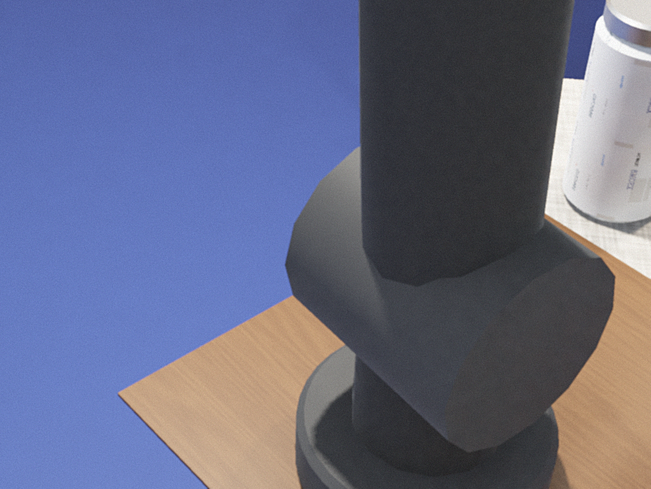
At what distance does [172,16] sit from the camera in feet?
7.261

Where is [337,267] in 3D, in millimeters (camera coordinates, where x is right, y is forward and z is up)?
(5, 481, -10)

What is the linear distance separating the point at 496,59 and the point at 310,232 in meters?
0.146

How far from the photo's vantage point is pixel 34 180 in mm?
1775

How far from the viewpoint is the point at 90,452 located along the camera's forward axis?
4.434 feet

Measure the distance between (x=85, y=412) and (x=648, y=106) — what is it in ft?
3.050

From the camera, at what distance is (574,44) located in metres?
2.186

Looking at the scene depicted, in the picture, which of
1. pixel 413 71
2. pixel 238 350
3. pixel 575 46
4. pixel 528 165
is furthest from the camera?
pixel 575 46

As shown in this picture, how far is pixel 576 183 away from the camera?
74.3 cm

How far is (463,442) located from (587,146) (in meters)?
0.313

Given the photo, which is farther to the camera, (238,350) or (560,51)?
(238,350)

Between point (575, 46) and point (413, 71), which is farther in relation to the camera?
point (575, 46)

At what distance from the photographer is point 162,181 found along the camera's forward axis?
5.859 feet

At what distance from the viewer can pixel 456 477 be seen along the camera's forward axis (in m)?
0.528

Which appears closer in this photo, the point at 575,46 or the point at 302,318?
the point at 302,318

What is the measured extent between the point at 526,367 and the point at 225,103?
155.4 cm

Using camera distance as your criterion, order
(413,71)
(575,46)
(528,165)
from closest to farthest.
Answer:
(413,71)
(528,165)
(575,46)

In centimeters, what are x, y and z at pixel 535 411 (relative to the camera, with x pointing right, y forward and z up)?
(9.6, 50.2, -7.6)

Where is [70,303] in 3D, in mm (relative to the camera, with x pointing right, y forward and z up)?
(-362, 1556, -84)

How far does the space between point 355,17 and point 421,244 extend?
1.862 metres

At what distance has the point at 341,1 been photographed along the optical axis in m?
2.291

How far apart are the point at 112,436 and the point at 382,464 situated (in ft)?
2.951

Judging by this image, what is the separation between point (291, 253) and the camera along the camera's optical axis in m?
0.505
